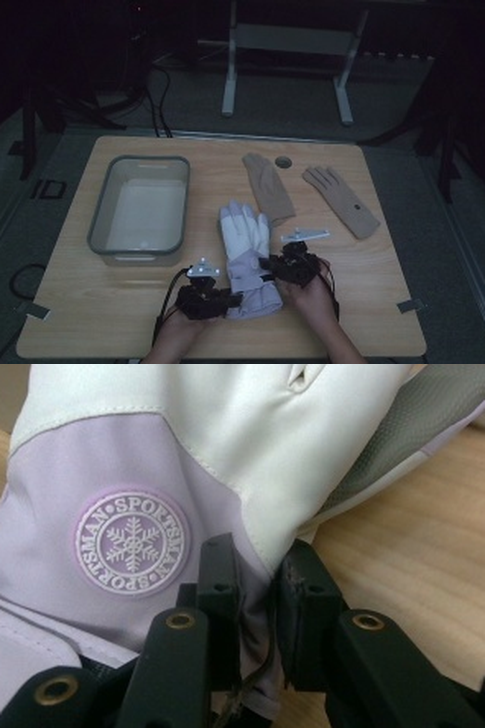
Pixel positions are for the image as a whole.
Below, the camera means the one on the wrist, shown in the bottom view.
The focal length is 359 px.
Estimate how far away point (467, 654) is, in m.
0.113
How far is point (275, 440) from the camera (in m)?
0.086
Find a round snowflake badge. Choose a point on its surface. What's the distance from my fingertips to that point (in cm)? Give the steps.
Where the fingertips would meet: pixel (246, 570), depth ~ 11.2 cm
Round snowflake badge: pixel (132, 541), depth ~ 8.9 cm
Forward = object depth - fingertip depth = 8.9 - 11.2 = -2.3 cm
Right of the fingertips ~ -3.0 cm
Down from the fingertips ~ -0.9 cm
Straight-line distance = sqrt(forward**2 + right**2 + down**2) = sqrt((-2.3)**2 + (-3.0)**2 + (-0.9)**2) = 3.9 cm
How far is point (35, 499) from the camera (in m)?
0.090
